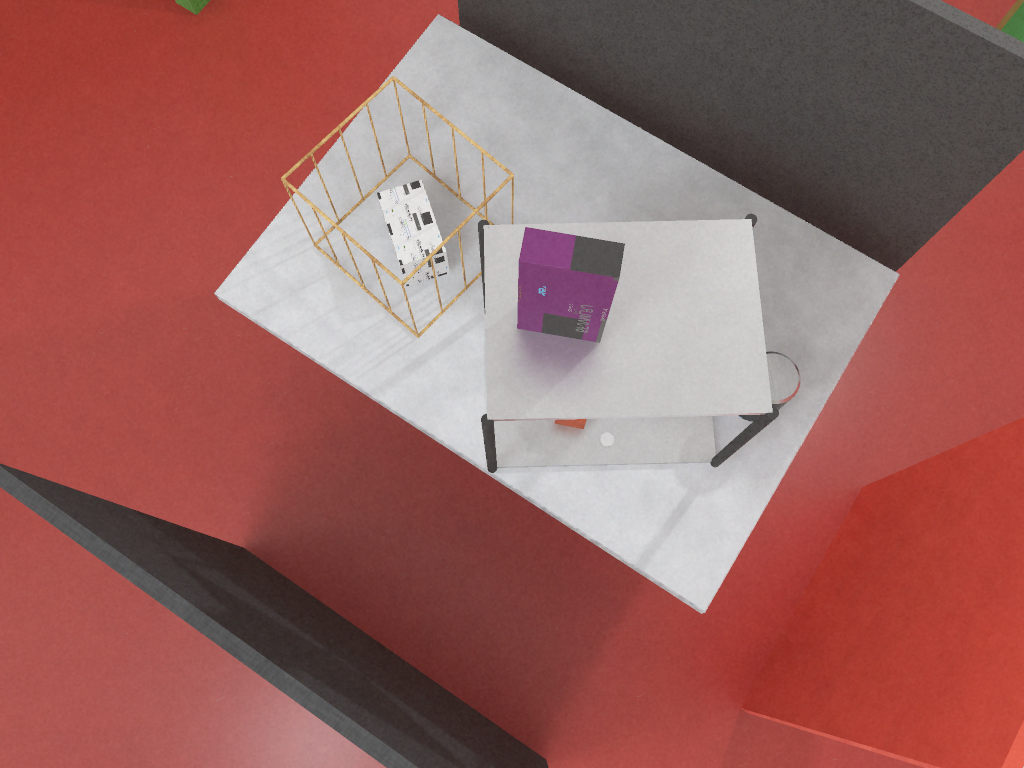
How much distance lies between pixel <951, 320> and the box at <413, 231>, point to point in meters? 1.67 m.
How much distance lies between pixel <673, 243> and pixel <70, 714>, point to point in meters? 1.84 m.
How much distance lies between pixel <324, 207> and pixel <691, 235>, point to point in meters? 0.61 m.
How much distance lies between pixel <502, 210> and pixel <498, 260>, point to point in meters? 0.36 m.
